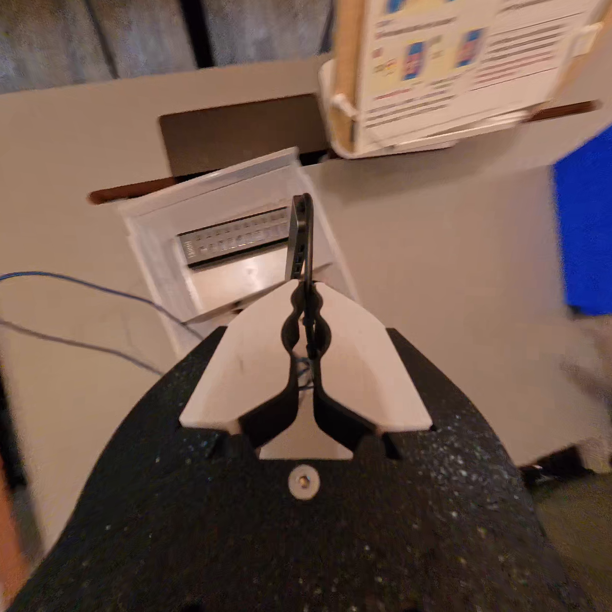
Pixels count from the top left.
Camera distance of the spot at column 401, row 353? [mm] 83
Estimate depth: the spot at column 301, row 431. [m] 0.39
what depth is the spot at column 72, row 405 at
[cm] 35
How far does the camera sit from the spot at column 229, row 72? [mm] 403
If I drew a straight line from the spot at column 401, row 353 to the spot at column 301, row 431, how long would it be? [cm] 36
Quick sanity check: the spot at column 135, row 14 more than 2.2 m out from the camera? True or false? false
